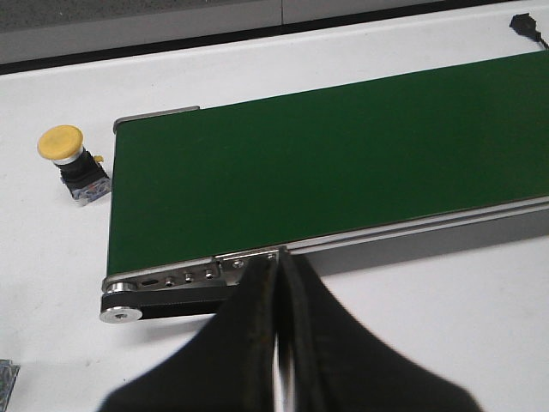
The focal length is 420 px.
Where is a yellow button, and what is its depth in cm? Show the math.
Position in the image: (60, 142)
Edges: (38, 142), (81, 142)
Apparent size = 81 - 38 = 43 px
Actual size: about 3.7 cm
Depth = focal length * actual size / apparent size = 420 * 3.7 / 43 = 36.1 cm
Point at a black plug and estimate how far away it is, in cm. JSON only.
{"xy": [523, 23], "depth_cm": 52.3}
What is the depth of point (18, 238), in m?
0.401
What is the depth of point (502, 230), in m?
0.376
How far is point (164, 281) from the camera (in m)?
0.302
